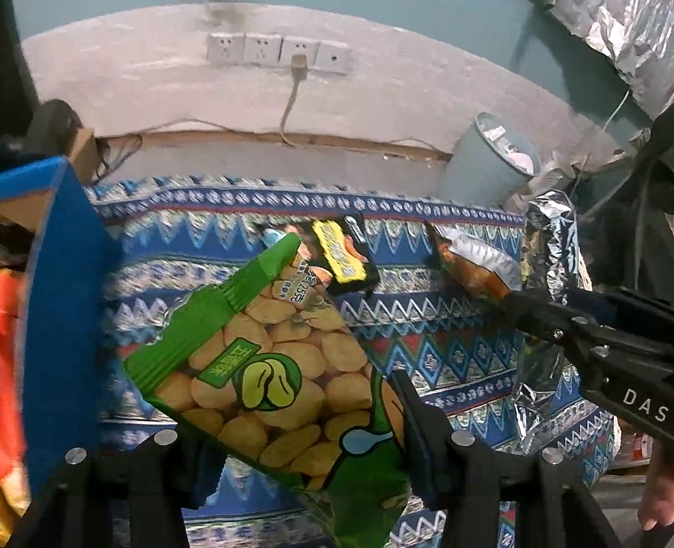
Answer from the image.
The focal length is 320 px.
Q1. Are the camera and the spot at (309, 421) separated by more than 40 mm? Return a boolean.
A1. true

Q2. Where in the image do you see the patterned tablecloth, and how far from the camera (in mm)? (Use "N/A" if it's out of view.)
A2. (445, 358), 300 mm

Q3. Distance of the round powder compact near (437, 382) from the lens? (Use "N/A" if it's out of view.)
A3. N/A

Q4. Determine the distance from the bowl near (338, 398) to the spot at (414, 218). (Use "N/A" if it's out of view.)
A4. N/A

